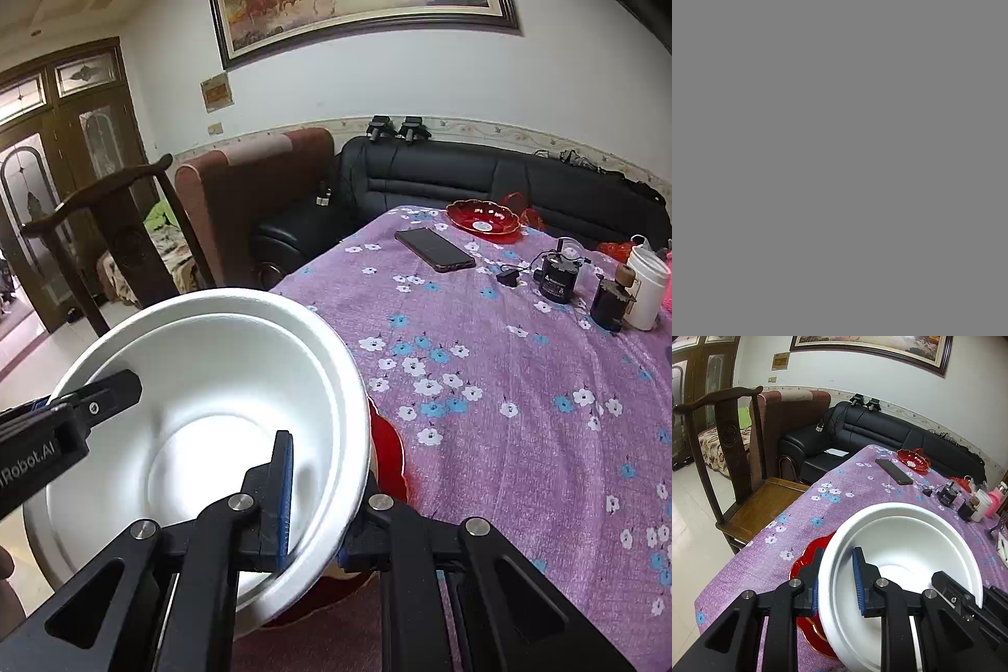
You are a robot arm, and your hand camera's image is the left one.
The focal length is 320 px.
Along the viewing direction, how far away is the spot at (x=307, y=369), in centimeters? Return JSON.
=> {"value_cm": 12.4}
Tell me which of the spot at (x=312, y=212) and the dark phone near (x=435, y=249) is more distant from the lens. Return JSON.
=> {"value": "spot at (x=312, y=212)"}
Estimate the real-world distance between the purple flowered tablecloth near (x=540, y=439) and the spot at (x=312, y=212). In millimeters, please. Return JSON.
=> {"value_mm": 1430}
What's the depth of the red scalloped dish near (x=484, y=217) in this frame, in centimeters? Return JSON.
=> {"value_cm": 62.1}
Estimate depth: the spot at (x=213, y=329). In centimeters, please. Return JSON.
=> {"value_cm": 14.7}
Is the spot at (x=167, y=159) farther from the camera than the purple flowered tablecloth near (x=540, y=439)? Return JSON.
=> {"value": true}
